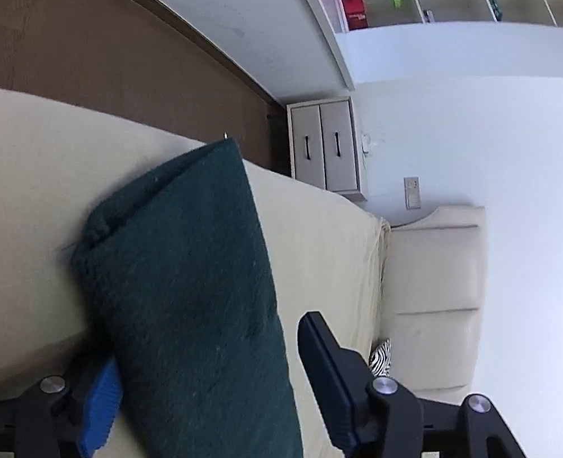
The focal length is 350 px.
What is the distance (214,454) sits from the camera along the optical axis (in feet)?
0.419

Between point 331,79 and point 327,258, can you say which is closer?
point 327,258

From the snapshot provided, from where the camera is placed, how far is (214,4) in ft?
2.802

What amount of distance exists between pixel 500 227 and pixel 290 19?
144.6cm

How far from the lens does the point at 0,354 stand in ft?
0.198

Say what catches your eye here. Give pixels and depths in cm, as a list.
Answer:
- padded headboard [434,276]: 154.4 cm
- zebra pillow [382,355]: 133.5 cm
- white bedside cabinet [325,147]: 156.6 cm

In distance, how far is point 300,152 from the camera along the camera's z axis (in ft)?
5.300

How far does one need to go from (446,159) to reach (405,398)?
1.847 m

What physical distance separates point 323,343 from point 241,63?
1.338 metres

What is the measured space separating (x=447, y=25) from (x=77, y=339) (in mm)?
2040

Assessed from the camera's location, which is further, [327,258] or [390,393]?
[327,258]

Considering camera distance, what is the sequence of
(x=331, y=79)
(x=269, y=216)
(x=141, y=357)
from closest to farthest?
(x=141, y=357) < (x=269, y=216) < (x=331, y=79)

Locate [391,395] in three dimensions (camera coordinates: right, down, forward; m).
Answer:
(0.028, 0.039, 0.073)

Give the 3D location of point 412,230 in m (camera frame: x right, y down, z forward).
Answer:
(0.641, 0.007, 1.600)

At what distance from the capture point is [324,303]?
0.332 meters

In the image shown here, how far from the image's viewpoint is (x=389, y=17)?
1630 millimetres

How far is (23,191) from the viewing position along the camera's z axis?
0.222 feet

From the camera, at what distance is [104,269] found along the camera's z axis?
0.270 feet
